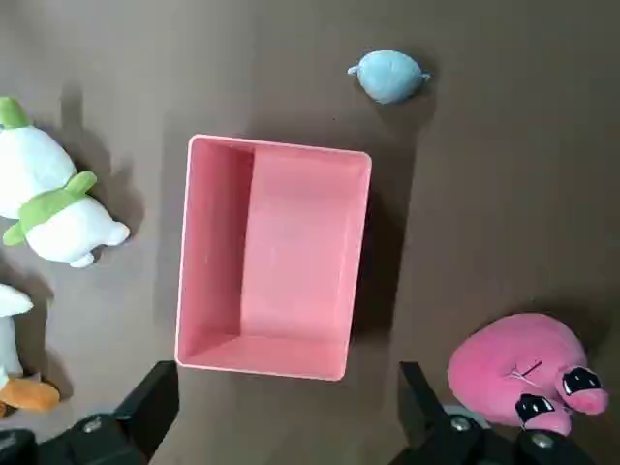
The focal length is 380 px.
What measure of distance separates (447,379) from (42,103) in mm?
790

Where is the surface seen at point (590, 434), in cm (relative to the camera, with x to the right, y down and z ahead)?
(48.7, 35.0, 65.2)

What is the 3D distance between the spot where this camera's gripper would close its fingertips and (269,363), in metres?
0.409

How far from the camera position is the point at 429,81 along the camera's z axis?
1.884ft

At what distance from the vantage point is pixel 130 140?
0.583 metres

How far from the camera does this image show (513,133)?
584 millimetres

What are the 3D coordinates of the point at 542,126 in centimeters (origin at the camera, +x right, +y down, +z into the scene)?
(36.3, -16.9, 58.3)

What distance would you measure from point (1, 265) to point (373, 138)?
2.087 ft

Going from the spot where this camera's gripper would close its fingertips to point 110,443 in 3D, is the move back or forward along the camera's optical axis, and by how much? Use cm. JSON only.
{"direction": "back", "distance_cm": 6.8}

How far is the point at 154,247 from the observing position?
23.74 inches

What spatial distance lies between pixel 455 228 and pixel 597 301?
274mm

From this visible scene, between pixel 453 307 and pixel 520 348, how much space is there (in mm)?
117

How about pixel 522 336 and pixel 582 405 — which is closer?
pixel 582 405

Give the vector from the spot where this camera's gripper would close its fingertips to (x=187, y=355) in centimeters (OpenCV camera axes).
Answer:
(-16.9, 11.9, 38.1)

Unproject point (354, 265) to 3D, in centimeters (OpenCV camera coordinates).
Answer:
(6.0, 4.4, 52.5)

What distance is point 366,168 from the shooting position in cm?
49.9

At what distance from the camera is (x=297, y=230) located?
597 mm

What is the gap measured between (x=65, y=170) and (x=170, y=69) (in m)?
0.216

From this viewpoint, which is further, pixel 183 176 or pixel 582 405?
pixel 183 176

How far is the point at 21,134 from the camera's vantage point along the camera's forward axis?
508 mm

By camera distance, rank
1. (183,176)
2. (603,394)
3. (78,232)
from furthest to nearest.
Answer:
(183,176) > (78,232) > (603,394)

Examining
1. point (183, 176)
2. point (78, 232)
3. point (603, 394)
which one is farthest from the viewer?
point (183, 176)

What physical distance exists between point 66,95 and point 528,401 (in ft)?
2.581

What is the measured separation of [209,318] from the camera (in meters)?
0.582

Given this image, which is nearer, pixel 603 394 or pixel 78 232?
pixel 603 394

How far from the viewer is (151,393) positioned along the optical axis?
0.116m

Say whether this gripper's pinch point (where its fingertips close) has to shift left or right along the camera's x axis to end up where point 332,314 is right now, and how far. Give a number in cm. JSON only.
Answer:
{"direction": "right", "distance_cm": 4.4}
